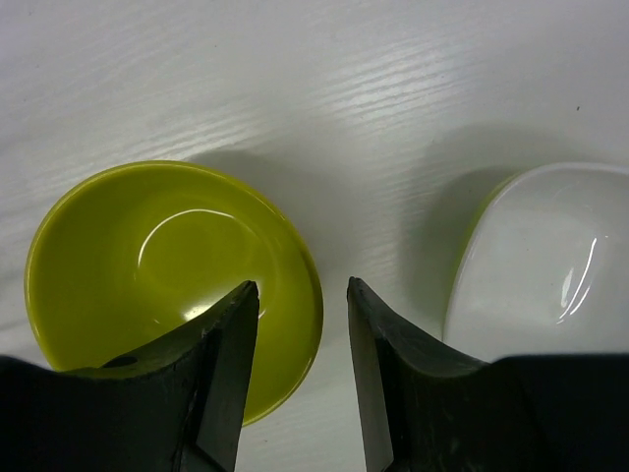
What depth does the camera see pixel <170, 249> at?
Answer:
7.2 inches
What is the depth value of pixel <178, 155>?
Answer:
7.2 inches
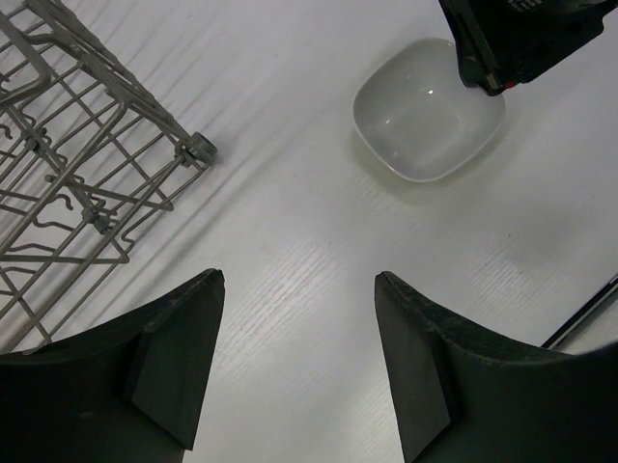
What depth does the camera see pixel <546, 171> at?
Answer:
12.3 inches
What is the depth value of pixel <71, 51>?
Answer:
8.2 inches
